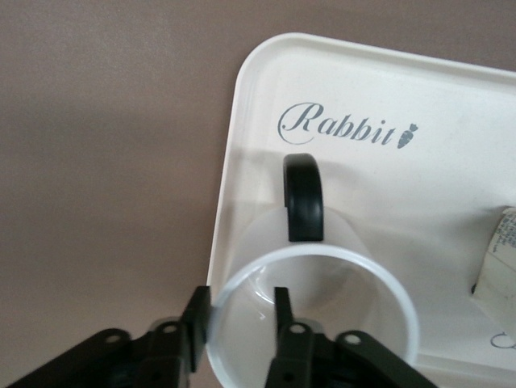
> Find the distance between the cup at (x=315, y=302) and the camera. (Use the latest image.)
22.0 cm
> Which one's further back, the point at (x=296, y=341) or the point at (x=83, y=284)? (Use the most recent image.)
the point at (x=83, y=284)
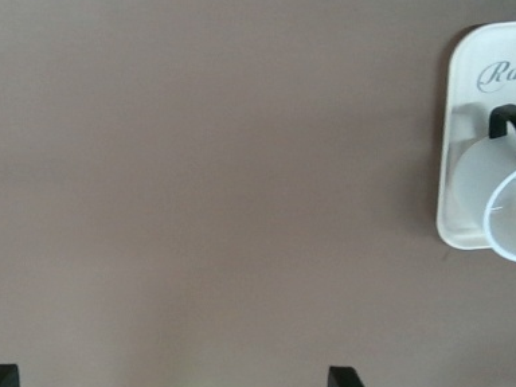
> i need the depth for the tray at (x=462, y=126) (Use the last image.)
50.8 cm
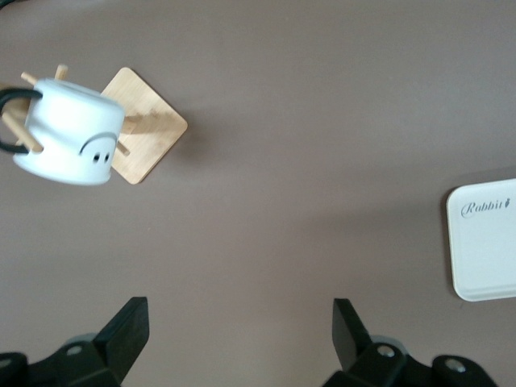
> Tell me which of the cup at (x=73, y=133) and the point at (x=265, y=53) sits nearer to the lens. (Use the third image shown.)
the cup at (x=73, y=133)
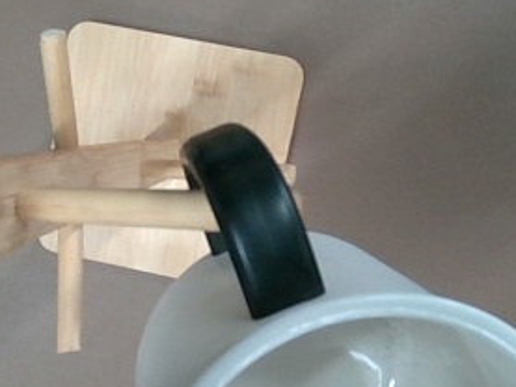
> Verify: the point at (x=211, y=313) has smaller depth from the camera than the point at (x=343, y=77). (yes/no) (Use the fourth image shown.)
yes
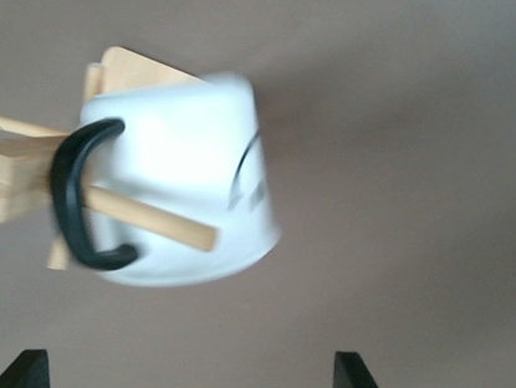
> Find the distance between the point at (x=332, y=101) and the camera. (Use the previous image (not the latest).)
49.3 cm
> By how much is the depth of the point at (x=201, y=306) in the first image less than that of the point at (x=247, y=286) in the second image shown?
43.0 cm
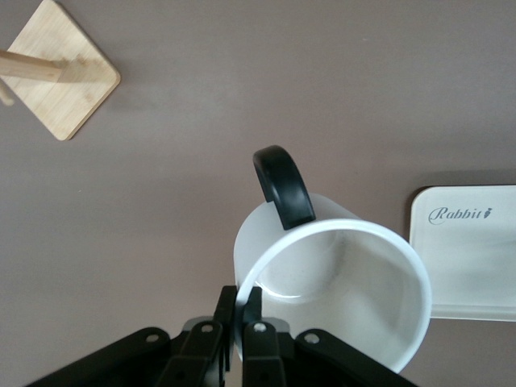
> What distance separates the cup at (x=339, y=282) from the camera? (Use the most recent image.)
22.1 cm
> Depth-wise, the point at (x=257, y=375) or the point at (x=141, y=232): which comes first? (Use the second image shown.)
the point at (x=141, y=232)
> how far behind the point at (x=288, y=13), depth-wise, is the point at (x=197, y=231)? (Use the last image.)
10.4 cm
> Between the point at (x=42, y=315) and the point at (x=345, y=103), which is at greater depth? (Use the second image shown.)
the point at (x=42, y=315)
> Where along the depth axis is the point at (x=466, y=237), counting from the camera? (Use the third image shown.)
57.7 cm
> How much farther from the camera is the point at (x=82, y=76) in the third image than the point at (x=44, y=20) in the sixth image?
10.1 cm
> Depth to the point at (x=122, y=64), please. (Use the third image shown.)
58.0 cm
